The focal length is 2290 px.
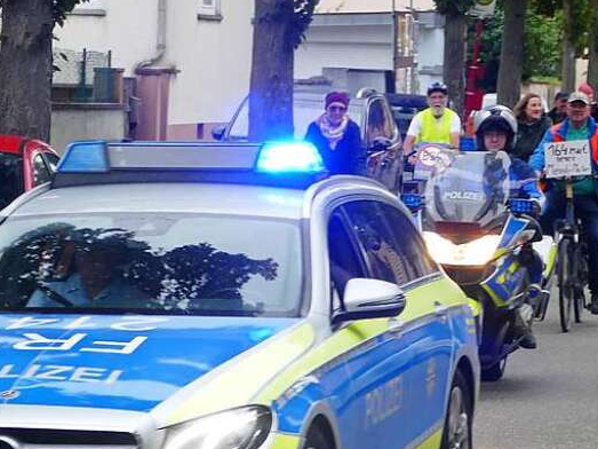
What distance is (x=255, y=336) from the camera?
757cm

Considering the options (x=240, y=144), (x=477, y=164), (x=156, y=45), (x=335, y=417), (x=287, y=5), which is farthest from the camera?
(x=156, y=45)

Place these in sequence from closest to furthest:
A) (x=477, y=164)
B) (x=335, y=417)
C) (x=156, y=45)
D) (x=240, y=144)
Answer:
(x=335, y=417) → (x=240, y=144) → (x=477, y=164) → (x=156, y=45)

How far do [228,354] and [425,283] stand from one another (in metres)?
2.25

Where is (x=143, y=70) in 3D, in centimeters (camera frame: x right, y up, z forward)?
(-250, 247, 3676)

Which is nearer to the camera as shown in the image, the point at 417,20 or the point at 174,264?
the point at 174,264

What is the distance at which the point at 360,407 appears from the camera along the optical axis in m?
7.91

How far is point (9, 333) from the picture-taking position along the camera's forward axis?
7.62m

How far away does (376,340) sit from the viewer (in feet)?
27.1

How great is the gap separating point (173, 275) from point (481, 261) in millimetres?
6326

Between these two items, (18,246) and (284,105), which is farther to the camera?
(284,105)

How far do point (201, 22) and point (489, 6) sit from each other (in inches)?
337

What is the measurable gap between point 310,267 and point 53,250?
0.96 metres

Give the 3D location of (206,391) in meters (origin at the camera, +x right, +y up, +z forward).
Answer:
(-0.28, -0.51, 7.03)

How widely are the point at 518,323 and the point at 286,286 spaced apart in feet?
21.3

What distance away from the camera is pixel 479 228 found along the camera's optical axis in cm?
1464

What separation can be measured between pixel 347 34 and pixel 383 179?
113 feet

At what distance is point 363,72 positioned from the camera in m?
61.0

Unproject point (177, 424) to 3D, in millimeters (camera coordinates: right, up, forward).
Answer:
(-365, -600, 6883)

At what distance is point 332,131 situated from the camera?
23130 mm

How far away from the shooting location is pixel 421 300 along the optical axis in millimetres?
9162

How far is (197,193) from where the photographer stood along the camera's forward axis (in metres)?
8.61

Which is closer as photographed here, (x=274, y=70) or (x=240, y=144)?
(x=240, y=144)
